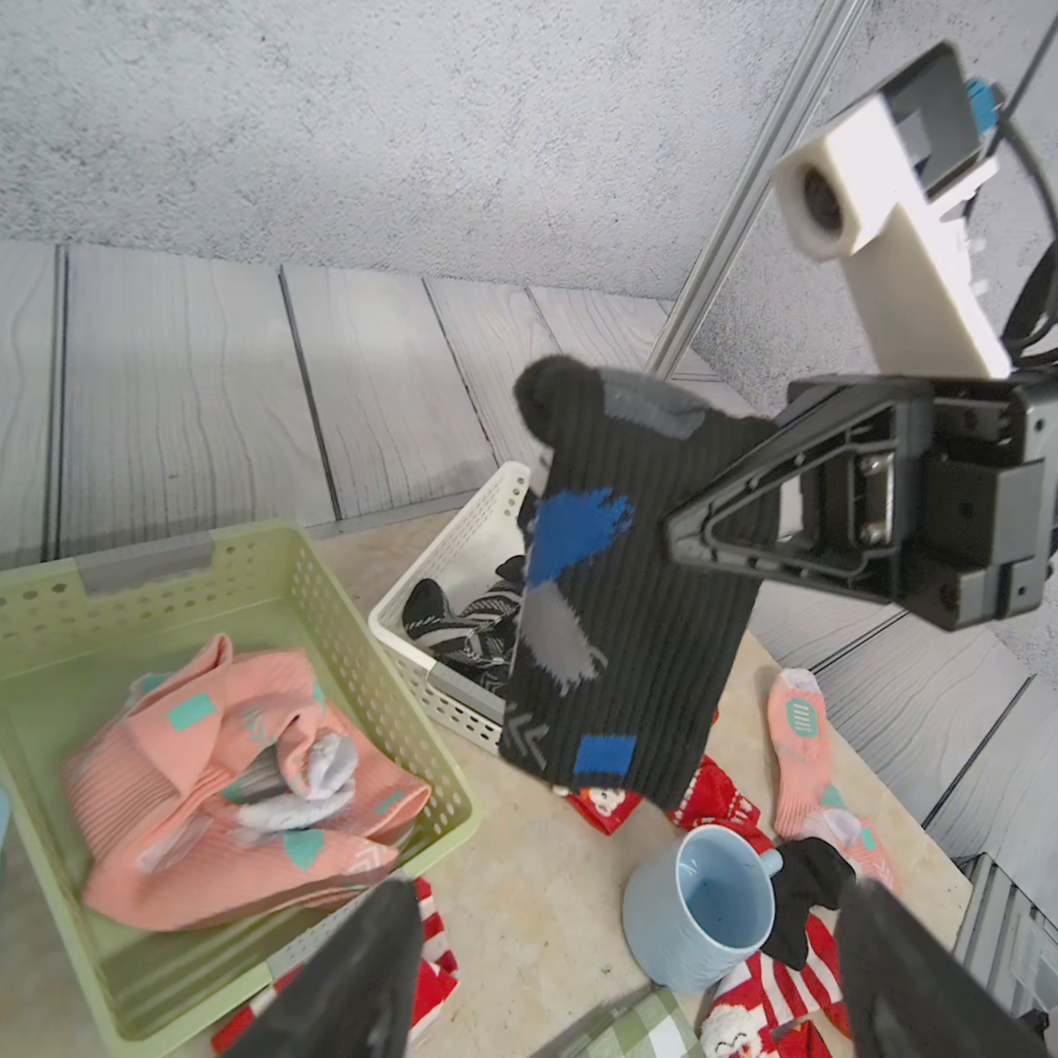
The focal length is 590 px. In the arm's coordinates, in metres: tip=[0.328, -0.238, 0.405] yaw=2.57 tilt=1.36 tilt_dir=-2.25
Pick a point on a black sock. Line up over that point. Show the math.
Black sock: pixel (616, 632)
Where the gripper would land: below the picture
Error right in the picture ≈ 0.022 m
Error up in the picture ≈ 0.099 m
Picture right, in the arm's axes = (cos(yaw), sin(yaw)) = (cos(2.57), sin(2.57)) = (-0.841, 0.541)
Picture up, in the arm's axes = (-sin(yaw), cos(yaw)) = (-0.541, -0.841)
Move = error right × picture right + error up × picture up = 0.022 × (-0.841, 0.541) + 0.099 × (-0.541, -0.841) = (-0.072, -0.071) m
Goal = tip + move = (0.328, -0.238) + (-0.072, -0.071) = (0.256, -0.309) m
Distance to move = √((-0.072)² + (-0.071)²) = 0.101 m
Lined up already (within 0.02 m)? 0.101 ≥ 0.02, so no
